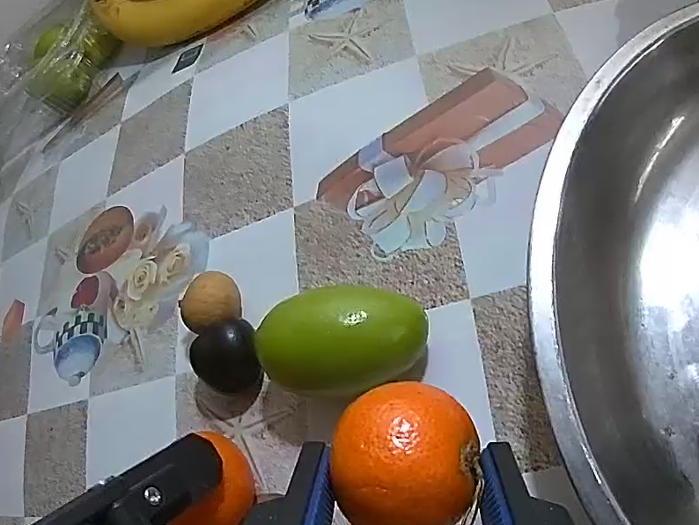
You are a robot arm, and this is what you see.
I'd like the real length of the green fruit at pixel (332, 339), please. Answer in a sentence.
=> From one end to the other, the green fruit at pixel (332, 339) is roughly 6 centimetres.
